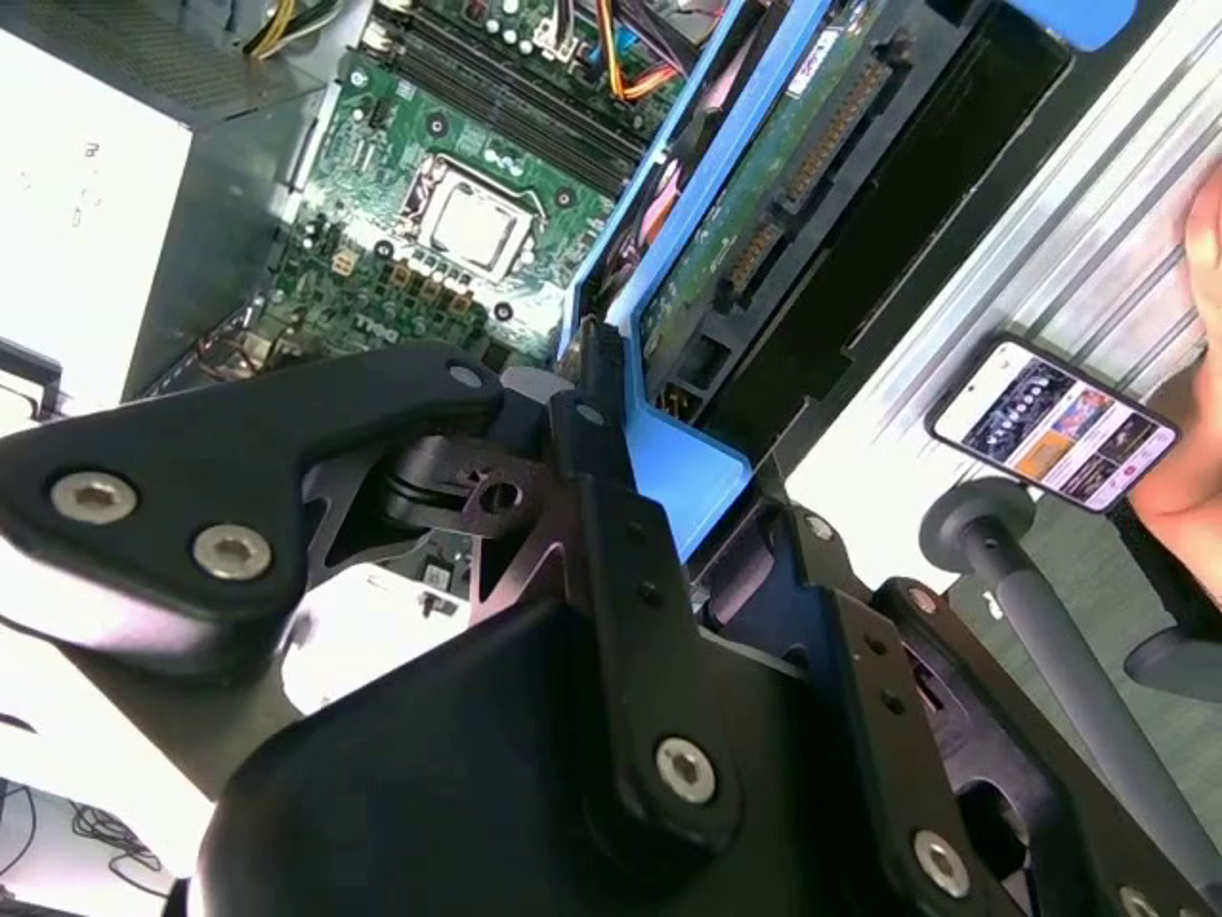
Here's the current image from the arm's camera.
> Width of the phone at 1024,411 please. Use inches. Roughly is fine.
Approx. 3 inches
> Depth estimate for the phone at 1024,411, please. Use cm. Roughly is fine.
Approx. 48 centimeters
